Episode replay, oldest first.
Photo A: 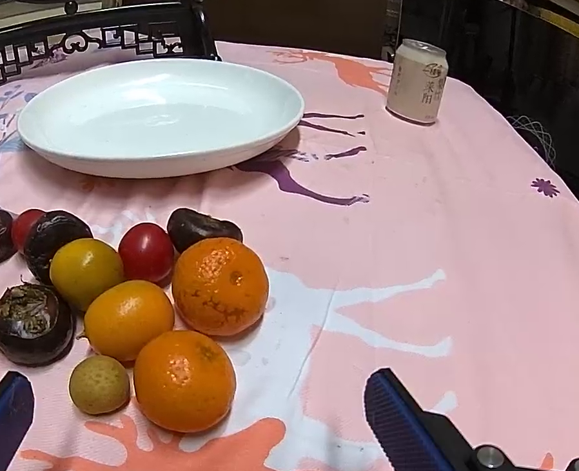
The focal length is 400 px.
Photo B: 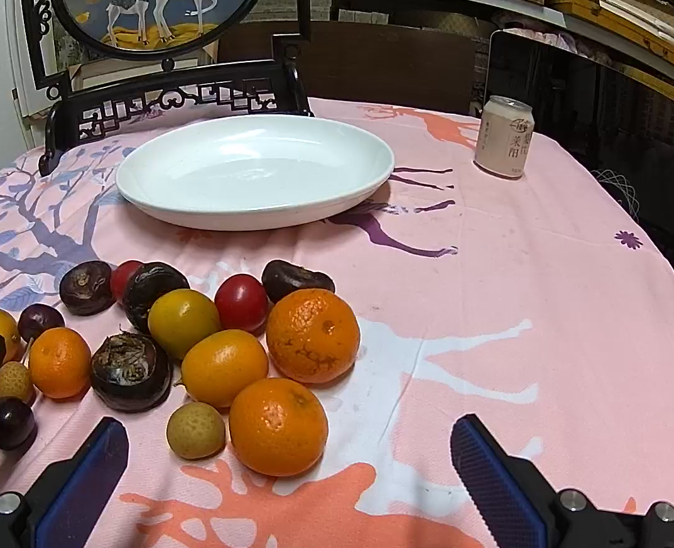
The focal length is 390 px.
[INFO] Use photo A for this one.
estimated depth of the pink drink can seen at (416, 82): 0.41 m
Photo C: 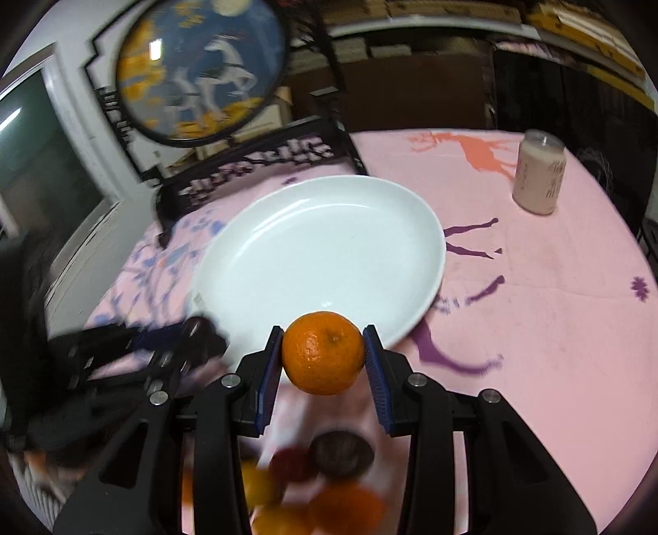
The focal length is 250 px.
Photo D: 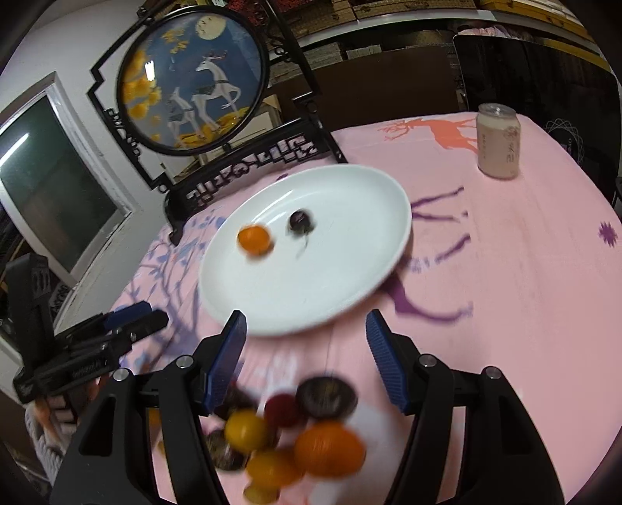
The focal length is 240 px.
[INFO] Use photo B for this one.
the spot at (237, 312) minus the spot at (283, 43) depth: -0.28 m
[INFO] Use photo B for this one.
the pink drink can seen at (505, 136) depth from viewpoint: 0.39 m
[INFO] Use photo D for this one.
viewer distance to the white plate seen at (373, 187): 0.28 m
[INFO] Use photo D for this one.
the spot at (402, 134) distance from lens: 0.39 m
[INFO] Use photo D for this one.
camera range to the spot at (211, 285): 0.26 m
